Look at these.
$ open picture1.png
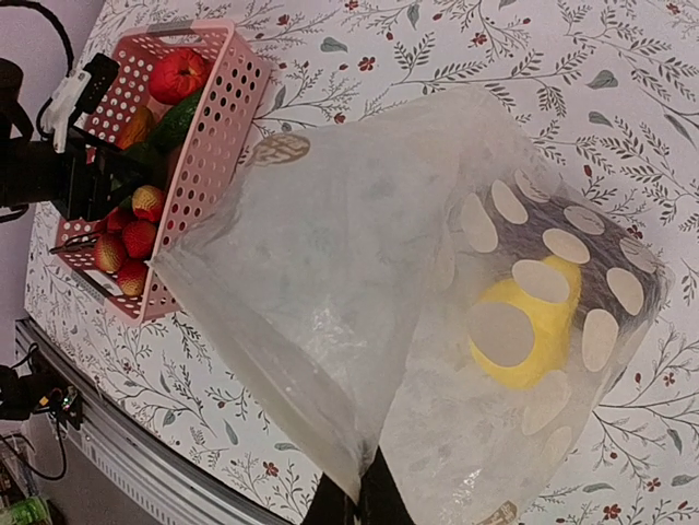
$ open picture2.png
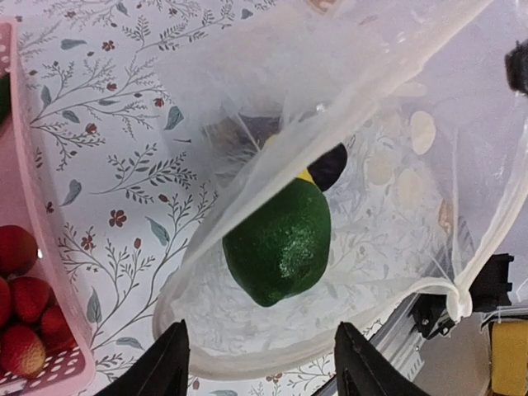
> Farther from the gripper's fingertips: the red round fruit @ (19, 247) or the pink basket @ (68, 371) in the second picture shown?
The red round fruit.
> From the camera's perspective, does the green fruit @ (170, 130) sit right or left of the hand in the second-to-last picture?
Left.
